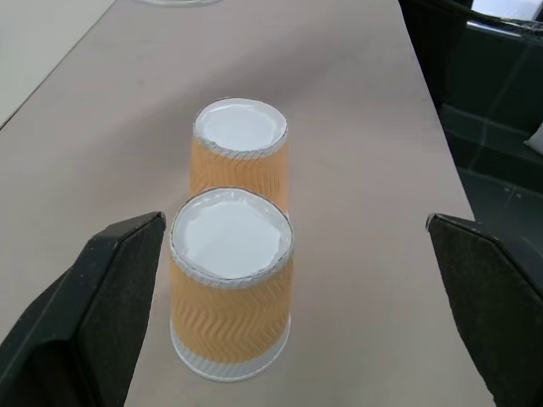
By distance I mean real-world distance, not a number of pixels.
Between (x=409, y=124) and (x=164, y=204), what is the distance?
239 mm

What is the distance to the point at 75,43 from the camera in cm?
42.2

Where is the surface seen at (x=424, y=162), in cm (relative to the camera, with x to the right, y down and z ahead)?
(13.0, -3.5, 33.6)

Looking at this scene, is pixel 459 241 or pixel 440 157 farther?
pixel 440 157

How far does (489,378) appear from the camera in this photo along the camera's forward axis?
0.258ft

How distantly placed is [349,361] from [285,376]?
3.6 cm

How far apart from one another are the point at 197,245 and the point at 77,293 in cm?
9.1

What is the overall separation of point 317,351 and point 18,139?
28.3cm

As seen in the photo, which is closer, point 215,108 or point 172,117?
point 215,108

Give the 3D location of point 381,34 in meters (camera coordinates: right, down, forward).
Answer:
(0.141, -0.217, 0.500)

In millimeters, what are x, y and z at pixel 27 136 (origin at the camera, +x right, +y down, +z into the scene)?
(-200, -55, 314)

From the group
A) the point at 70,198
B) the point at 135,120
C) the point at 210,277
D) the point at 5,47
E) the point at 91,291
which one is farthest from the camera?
the point at 5,47

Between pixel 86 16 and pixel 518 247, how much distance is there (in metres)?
0.531

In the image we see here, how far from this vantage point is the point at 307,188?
0.301 m

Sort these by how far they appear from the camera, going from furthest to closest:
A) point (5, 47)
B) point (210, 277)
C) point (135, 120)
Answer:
point (5, 47) → point (135, 120) → point (210, 277)

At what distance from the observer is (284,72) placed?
1.356ft

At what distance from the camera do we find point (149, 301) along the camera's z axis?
0.295ft

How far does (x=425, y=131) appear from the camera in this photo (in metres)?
0.366

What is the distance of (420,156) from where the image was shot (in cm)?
34.1

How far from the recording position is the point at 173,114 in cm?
34.9

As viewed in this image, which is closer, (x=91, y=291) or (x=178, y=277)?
(x=91, y=291)

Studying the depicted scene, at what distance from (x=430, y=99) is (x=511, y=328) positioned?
37.6 centimetres

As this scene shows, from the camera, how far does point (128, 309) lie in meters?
0.076
